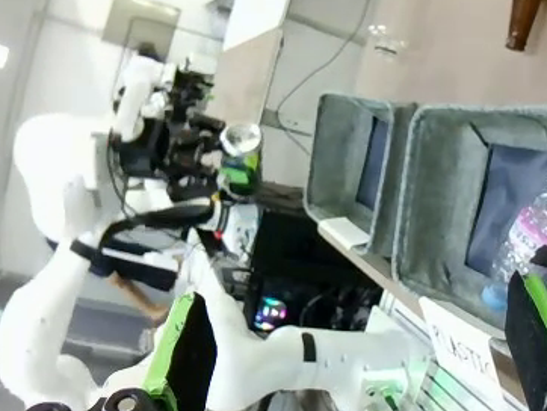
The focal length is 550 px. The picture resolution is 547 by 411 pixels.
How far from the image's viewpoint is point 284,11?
74.30 inches

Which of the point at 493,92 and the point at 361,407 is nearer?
the point at 493,92

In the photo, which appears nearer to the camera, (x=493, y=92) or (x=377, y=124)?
(x=493, y=92)

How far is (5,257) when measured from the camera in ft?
18.26

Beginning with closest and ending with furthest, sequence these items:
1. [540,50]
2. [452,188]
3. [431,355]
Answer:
[540,50], [452,188], [431,355]

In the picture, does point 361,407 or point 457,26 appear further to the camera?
point 361,407

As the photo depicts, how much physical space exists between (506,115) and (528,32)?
14.8cm

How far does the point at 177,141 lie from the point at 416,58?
43.1 centimetres

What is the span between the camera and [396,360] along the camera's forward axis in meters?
0.96

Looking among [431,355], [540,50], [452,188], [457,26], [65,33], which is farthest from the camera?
[65,33]

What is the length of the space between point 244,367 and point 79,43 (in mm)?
5063

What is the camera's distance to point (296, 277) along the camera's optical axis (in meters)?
2.26

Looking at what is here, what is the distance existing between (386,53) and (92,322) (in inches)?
185.77

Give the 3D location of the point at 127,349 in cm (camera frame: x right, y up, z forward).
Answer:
(-135.3, -132.3, 485.0)

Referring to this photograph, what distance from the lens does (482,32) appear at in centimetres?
70.9

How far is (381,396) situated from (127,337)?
4.46 m

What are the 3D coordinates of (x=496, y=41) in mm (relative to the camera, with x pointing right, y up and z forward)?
(298, 220, 677)

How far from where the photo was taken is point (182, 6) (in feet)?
17.36

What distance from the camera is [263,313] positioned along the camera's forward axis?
2.73m

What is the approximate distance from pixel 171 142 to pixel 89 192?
0.14m

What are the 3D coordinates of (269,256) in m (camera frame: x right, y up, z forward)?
(-0.017, -0.196, 2.128)

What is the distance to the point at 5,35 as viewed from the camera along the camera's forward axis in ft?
13.50

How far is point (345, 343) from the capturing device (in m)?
0.96
